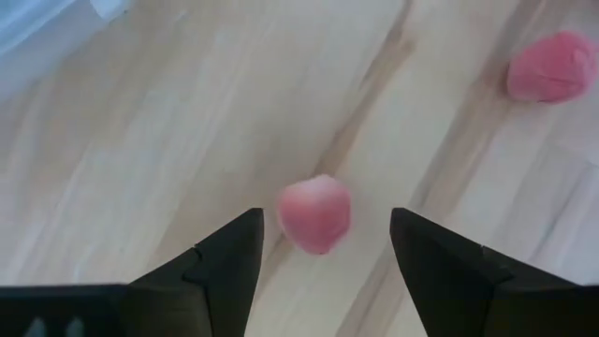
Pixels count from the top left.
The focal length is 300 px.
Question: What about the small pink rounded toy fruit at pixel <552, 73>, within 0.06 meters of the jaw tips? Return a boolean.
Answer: False

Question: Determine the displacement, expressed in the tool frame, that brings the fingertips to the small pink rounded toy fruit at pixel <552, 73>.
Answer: Right 0.092 meters / up 0.051 meters / forward 0.032 meters

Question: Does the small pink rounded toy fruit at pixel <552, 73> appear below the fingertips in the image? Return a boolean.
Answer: False

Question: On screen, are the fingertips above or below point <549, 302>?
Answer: Above

